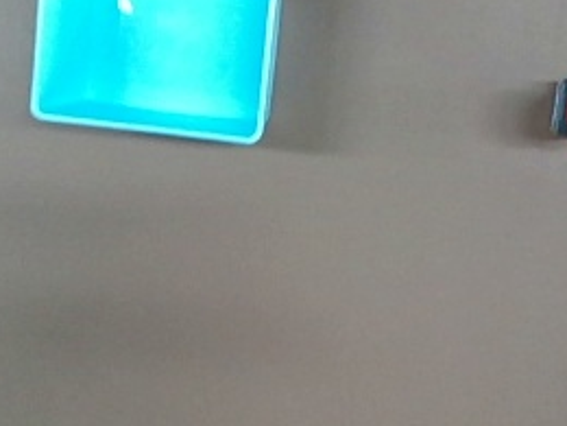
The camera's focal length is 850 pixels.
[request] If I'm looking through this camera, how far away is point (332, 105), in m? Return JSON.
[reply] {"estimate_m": 0.575}
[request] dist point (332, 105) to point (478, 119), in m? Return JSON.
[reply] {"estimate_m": 0.100}
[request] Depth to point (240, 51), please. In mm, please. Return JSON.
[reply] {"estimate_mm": 575}
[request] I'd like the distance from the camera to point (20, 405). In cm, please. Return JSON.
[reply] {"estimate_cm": 63.6}
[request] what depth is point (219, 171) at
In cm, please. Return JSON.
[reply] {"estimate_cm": 59.2}
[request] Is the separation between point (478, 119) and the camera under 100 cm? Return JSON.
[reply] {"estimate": true}
